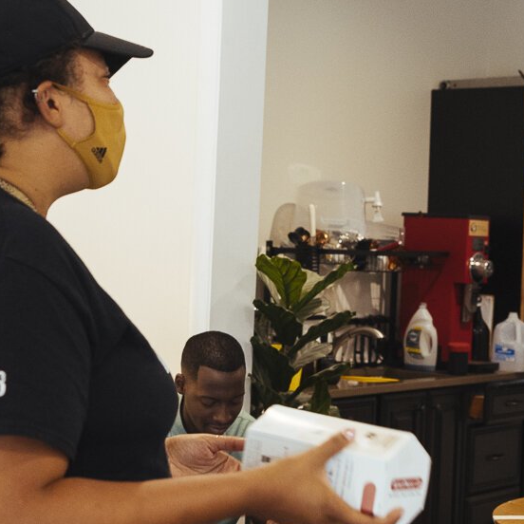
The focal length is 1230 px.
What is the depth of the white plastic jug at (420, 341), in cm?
550.8
